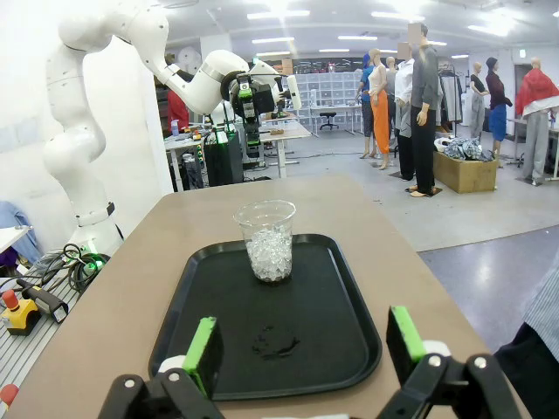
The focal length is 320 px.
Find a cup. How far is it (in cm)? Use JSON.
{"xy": [271, 236], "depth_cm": 42.5}
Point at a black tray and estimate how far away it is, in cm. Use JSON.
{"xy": [301, 336], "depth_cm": 35.0}
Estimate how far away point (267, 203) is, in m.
0.470
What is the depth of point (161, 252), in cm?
60.3
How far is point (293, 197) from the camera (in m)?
0.791
